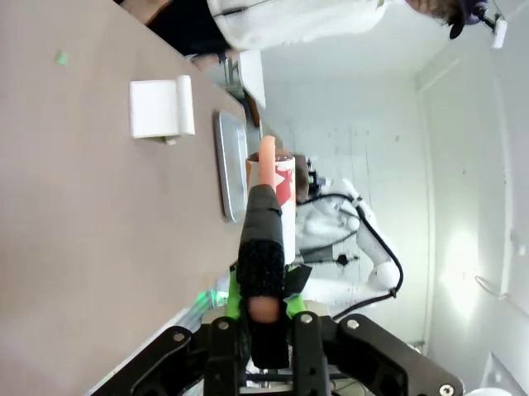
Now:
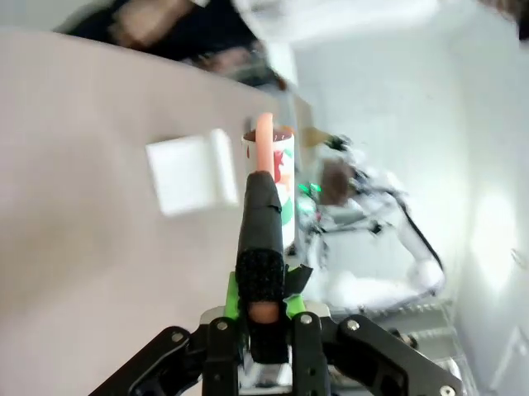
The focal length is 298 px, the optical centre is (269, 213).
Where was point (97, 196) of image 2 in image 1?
[88, 93]
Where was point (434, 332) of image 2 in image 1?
hidden
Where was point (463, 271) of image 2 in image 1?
[433, 308]
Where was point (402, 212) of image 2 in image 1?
[359, 214]
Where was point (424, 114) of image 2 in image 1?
[393, 153]
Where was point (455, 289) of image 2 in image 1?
[425, 325]
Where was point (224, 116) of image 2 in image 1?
[194, 96]
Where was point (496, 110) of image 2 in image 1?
[461, 143]
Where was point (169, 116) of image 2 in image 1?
[150, 71]
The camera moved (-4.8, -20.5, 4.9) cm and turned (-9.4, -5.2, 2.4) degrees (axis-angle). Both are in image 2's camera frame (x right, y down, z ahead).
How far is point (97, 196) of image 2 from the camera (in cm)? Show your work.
In image 1: (88, 93)
Lens distortion: too large to triangulate
Depth ≈ 29.8 cm
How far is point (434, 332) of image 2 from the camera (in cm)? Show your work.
In image 1: hidden, so can't triangulate
Depth ≈ 337.1 cm
